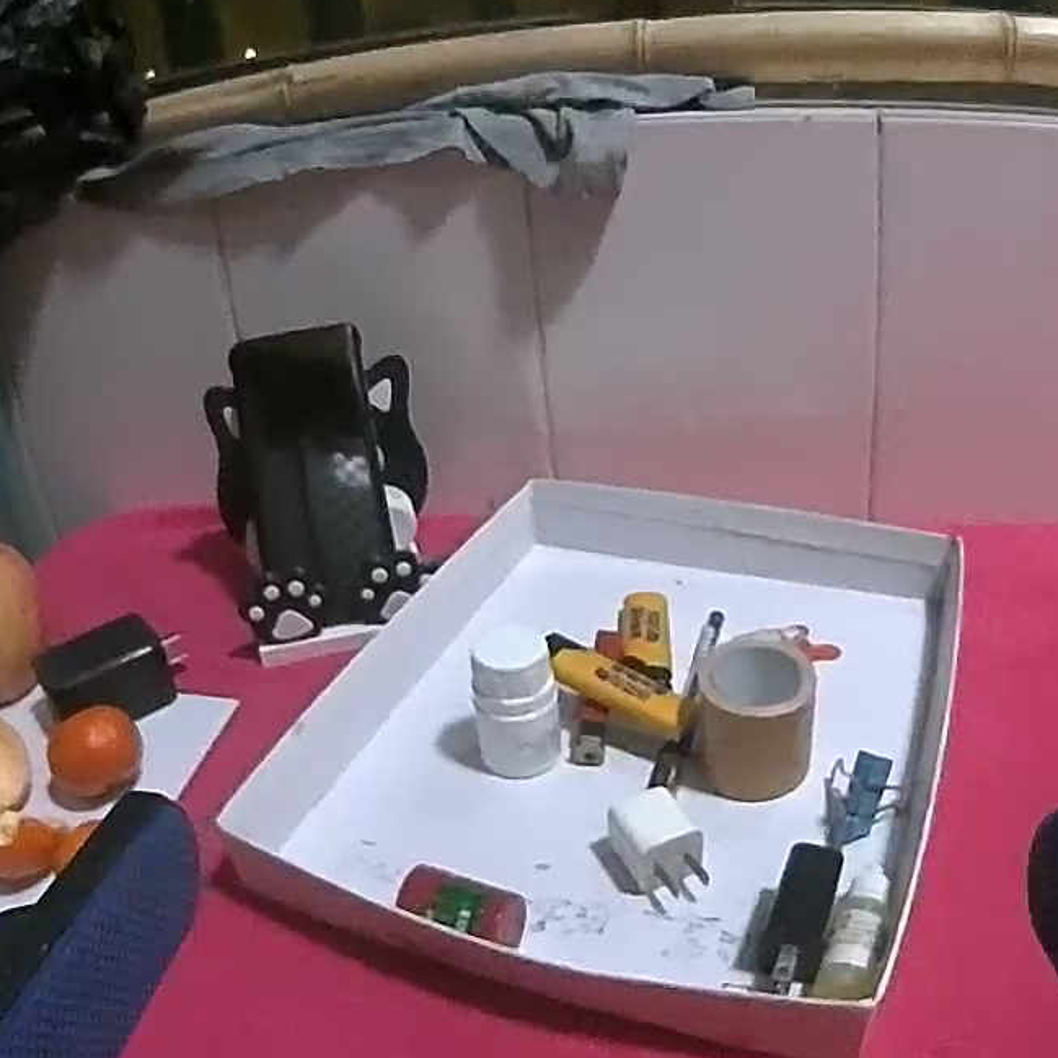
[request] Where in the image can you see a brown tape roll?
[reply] (757, 719)
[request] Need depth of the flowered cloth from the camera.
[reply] not in this picture
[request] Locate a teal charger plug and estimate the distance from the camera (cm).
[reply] no teal charger plug in this image
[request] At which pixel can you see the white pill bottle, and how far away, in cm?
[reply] (515, 703), 40.1 cm
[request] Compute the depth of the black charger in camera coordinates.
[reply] about 44.0 cm
